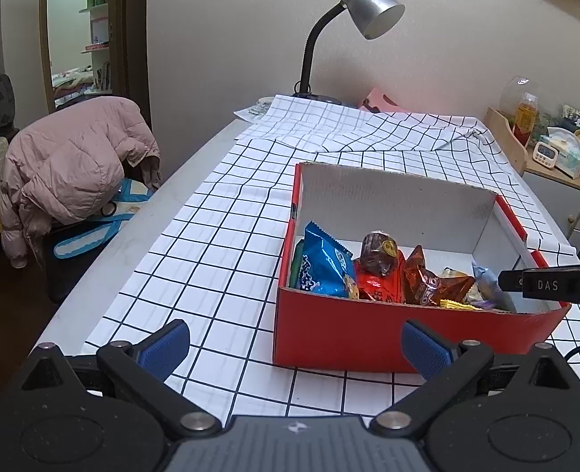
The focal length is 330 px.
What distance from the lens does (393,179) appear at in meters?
0.398

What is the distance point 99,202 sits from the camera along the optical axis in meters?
0.835

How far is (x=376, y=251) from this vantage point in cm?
28.9

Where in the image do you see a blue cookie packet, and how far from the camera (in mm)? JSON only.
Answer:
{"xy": [322, 267], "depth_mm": 270}

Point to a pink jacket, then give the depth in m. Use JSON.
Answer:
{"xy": [72, 168], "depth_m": 0.773}

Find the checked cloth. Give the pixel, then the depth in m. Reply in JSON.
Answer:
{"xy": [219, 235], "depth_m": 0.445}

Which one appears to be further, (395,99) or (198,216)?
(395,99)

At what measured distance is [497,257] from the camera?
37.5 cm

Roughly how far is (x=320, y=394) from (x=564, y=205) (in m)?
0.957

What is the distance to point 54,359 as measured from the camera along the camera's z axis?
0.072m

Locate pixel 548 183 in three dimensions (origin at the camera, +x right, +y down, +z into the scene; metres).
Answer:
(0.728, -0.153, 0.729)

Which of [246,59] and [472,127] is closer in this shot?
[472,127]

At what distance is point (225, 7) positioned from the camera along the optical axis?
0.924 m

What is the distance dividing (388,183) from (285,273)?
22.0 cm

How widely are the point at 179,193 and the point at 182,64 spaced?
2.648 ft

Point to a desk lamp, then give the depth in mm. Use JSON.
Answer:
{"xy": [366, 6], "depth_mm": 648}

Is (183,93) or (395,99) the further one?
(183,93)

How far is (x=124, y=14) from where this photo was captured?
1945mm

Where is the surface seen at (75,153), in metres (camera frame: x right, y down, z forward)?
(-0.615, -0.239, 0.795)

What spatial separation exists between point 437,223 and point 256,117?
584 mm

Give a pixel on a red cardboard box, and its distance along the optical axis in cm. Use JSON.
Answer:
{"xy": [343, 334], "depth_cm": 25.5}

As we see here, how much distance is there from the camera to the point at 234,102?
1.129 meters
